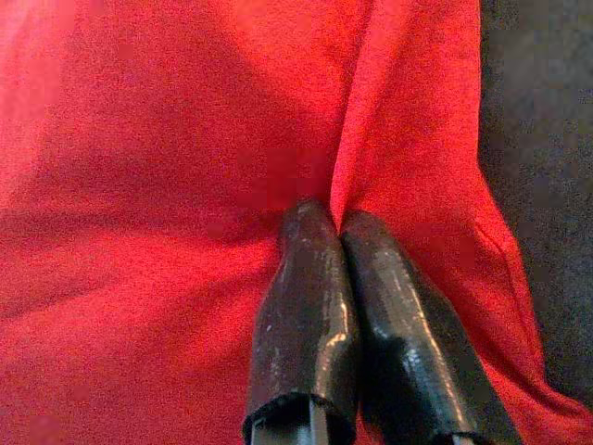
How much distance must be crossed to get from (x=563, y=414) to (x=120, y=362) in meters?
0.11

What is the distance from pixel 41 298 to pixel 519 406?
0.417 feet

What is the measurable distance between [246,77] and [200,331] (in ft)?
0.21

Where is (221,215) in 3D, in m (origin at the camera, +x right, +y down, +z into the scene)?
(-0.020, -0.002, 0.099)

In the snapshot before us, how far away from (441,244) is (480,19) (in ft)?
0.20

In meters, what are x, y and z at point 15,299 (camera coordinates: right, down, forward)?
(-0.076, 0.021, 0.098)

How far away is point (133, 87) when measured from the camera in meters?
0.09

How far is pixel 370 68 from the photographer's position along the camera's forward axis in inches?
3.54

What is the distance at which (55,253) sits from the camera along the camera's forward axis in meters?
0.10

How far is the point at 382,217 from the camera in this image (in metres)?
0.10

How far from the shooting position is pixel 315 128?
93 mm

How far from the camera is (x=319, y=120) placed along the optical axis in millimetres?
93

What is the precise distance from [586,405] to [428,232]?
60 millimetres

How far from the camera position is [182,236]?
10.0 cm

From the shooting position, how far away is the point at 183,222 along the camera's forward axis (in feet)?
0.33

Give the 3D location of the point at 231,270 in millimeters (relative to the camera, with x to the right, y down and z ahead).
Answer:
(-18, 13, 98)

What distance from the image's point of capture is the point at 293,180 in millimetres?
97

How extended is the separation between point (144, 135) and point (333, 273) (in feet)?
0.20
